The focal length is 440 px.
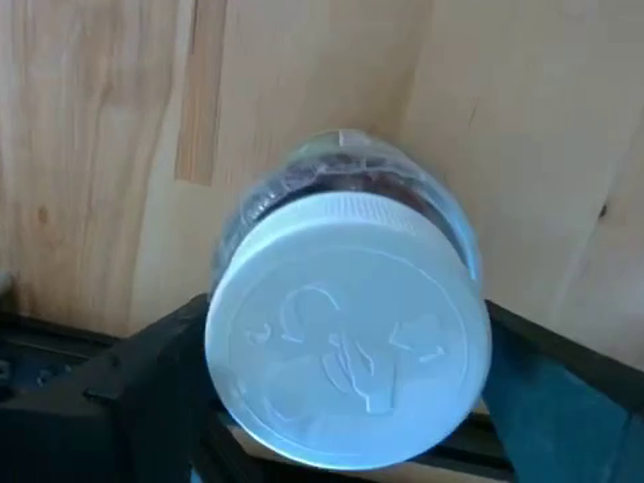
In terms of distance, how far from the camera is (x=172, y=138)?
0.574ft

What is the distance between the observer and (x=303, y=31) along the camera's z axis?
0.529ft

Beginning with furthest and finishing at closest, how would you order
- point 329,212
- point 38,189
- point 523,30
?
point 38,189, point 523,30, point 329,212

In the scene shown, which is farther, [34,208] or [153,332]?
[34,208]

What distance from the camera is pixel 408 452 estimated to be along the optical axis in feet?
0.253

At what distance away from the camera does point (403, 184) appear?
0.091 metres

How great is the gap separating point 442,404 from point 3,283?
207mm

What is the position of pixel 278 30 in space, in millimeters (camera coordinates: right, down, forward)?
(-16, -79, 161)

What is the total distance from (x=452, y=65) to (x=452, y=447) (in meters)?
0.163

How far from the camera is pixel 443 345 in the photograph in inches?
2.81

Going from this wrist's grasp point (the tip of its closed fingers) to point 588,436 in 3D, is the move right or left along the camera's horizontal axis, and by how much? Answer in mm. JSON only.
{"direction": "right", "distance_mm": 34}

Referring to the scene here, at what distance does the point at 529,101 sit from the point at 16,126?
0.674 ft

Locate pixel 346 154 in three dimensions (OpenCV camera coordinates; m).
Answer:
(0.005, -0.019, 0.096)

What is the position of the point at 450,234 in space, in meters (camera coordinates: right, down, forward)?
(0.026, -0.001, 0.088)

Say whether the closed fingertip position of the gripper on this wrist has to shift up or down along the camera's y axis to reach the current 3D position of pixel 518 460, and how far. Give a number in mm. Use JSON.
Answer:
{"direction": "down", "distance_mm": 23}

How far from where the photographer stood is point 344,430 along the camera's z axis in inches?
2.98

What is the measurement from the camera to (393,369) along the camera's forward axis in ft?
0.239

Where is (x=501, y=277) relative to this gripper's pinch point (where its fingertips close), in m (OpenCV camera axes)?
(0.070, -0.005, 0.078)

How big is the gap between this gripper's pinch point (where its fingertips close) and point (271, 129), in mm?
94

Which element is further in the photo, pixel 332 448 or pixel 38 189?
pixel 38 189

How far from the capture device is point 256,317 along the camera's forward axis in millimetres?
71

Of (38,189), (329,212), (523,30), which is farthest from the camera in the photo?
(38,189)

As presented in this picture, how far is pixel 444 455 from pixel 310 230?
17.4 centimetres

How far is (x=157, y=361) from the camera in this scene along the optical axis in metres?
0.070

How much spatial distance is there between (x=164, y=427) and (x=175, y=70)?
139 millimetres

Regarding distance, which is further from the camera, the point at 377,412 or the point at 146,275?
the point at 146,275
